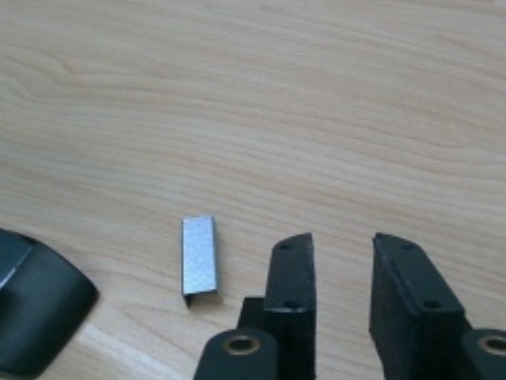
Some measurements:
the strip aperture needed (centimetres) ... 1.2
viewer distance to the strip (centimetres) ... 16.8
